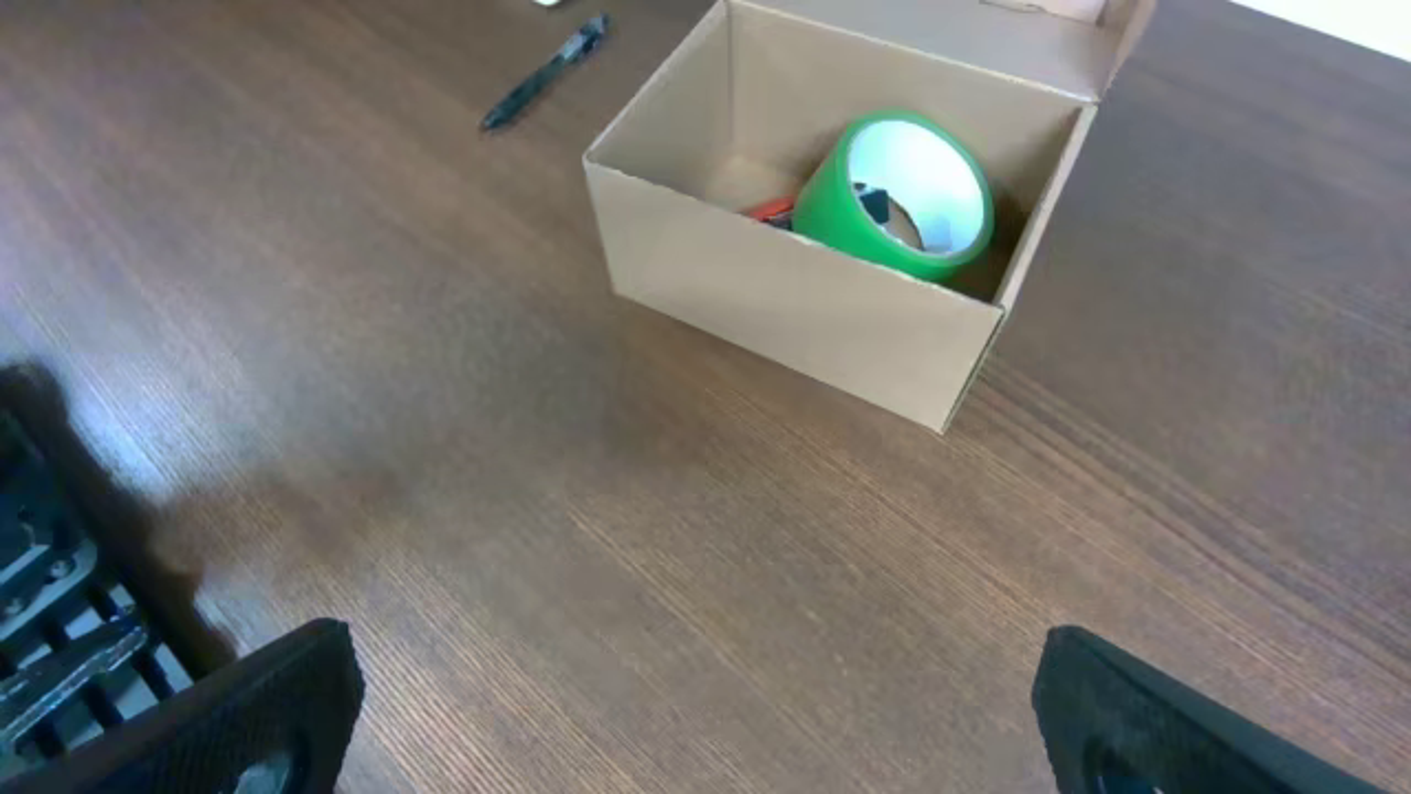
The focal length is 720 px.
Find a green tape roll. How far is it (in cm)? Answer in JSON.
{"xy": [898, 155], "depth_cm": 36.5}
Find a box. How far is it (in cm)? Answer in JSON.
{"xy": [717, 142], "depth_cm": 43.2}
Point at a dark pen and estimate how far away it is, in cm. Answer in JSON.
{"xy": [580, 45], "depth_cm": 51.2}
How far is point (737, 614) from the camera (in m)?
0.313
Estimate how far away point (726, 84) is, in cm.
40.5
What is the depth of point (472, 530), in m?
0.337
